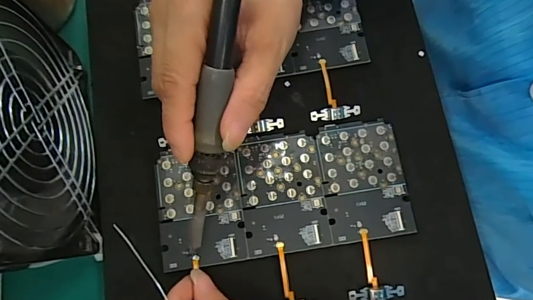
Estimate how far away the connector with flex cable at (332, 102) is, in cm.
26.9
